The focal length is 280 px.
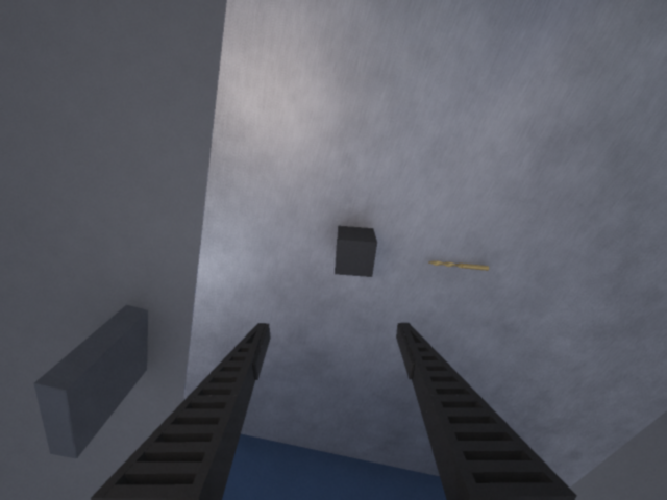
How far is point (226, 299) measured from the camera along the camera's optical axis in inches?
16.45

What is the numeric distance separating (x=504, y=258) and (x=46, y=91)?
1592mm

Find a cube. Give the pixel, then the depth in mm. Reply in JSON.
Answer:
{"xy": [355, 251], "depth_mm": 326}

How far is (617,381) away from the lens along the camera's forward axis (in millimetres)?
465

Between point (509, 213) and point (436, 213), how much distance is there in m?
0.091

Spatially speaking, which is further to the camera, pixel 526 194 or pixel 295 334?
pixel 295 334

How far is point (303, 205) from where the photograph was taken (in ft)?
1.157

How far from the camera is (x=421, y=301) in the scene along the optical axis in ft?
1.341

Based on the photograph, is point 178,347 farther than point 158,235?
Yes

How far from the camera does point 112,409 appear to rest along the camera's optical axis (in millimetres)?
1384

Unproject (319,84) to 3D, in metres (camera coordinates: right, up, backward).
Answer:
(-0.015, 0.177, -0.296)

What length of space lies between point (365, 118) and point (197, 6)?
102.6 centimetres

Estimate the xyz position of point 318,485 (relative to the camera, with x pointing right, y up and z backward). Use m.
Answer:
(-0.030, -0.475, -0.556)

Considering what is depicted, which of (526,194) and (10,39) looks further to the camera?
(10,39)

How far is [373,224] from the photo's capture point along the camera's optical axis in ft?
1.182

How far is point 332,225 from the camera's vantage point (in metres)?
0.363

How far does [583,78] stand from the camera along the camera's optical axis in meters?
0.286

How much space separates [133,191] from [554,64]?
4.655 ft
